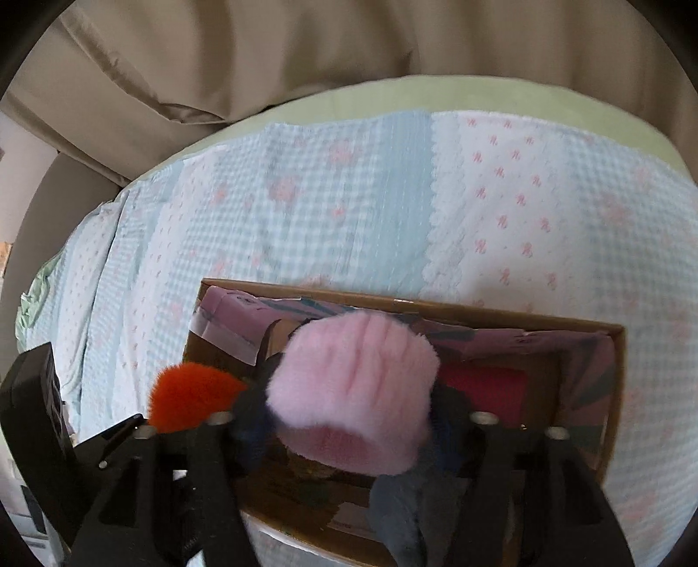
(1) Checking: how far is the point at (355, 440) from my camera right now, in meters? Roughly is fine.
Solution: 0.09 m
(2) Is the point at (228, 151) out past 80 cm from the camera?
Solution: no
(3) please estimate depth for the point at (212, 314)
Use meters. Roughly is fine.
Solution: 0.21 m
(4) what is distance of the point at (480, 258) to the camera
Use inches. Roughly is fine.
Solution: 9 in
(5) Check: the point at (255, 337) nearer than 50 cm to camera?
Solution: yes
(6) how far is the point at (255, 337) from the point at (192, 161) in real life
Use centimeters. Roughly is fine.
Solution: 49 cm
